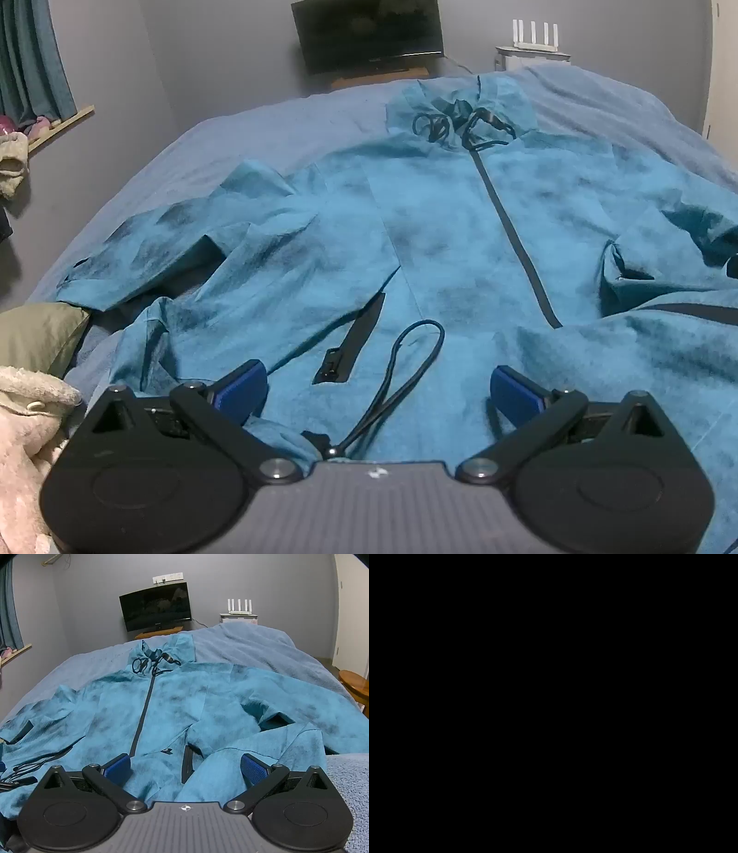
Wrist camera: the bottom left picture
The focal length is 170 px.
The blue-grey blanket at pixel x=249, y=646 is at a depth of 70.8 cm.
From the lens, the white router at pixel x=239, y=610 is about 173.6 cm away.
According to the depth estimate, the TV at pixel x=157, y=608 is 169.4 cm from the camera.
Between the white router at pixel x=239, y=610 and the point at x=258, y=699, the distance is 190.1 cm.
